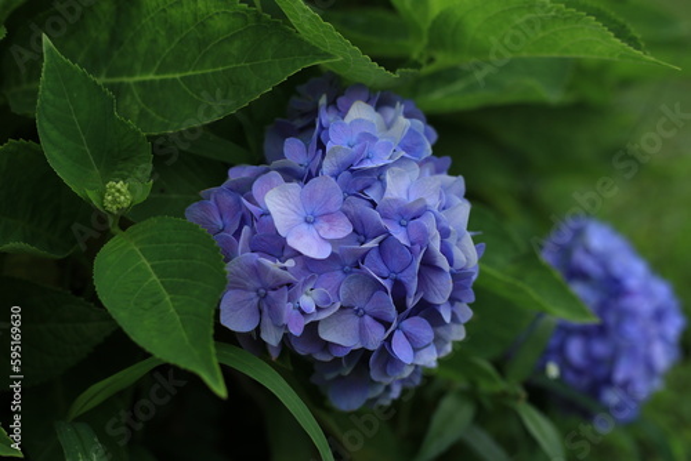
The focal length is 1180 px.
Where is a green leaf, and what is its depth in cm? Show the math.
Pixel: (166, 291)
Opposite edges: (134, 225), (221, 396)
Span in the image = √((221 - 134)² + (396 - 225)²) = 192 px
Actual span ≈ 8.8 cm
Depth = focal length × actual span / span in the image = 1180 × 8.8 / 192 = 54.1 cm
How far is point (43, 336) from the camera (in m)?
0.630
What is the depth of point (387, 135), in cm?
61.5
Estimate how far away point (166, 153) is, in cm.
64.0
